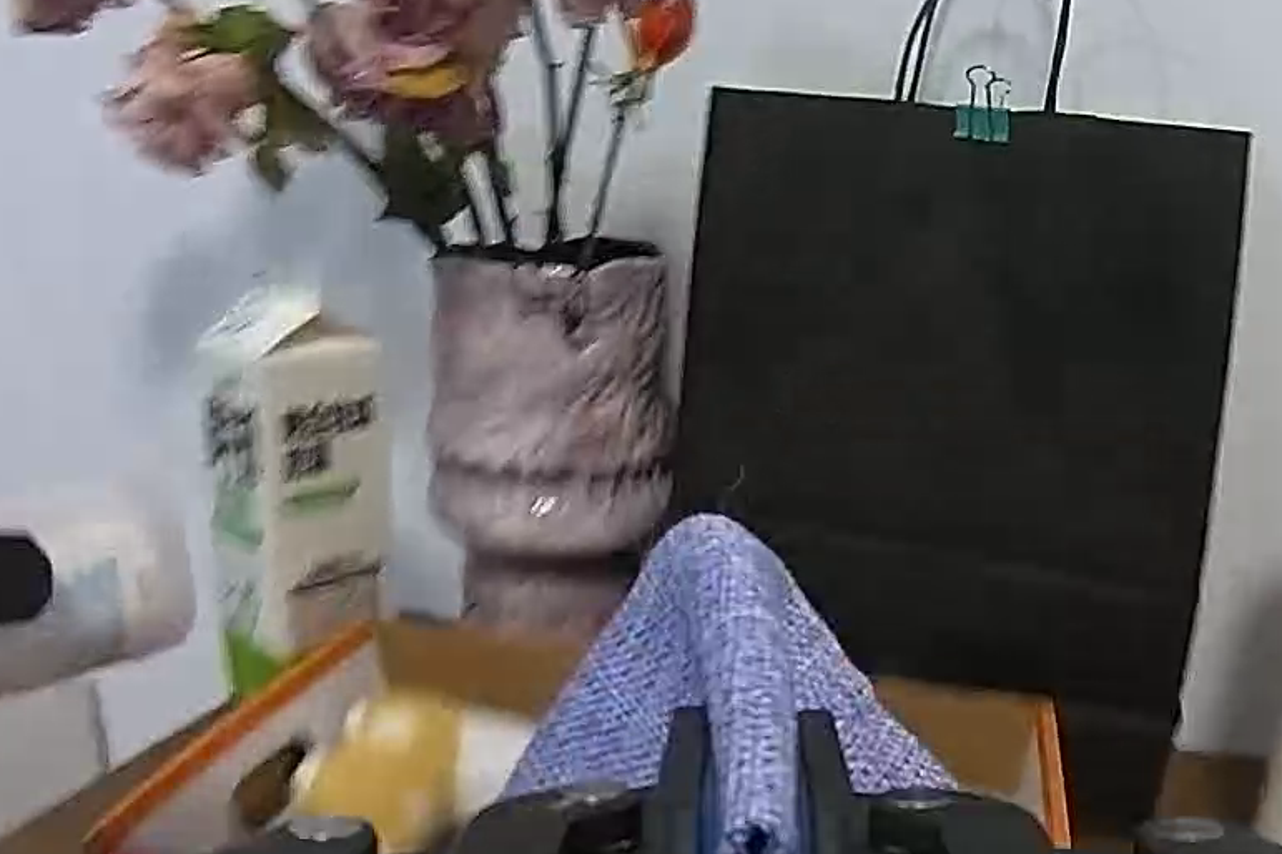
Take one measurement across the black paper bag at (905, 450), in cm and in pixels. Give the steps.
True size ≈ 24.6 cm
Opposite edges: (679, 427), (1211, 482)
Size in pixels = √((1211 - 679)² + (482 - 427)²) = 535 px
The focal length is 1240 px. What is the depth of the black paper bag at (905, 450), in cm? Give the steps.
Depth = focal length × true size / size in pixels = 1240 × 24.6 / 535 = 57.0 cm
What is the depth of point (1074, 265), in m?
0.51
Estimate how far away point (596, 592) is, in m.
0.64
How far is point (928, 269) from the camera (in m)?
0.54
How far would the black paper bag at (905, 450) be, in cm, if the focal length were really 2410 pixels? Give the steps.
Depth = focal length × true size / size in pixels = 2410 × 24.6 / 535 = 110.8 cm
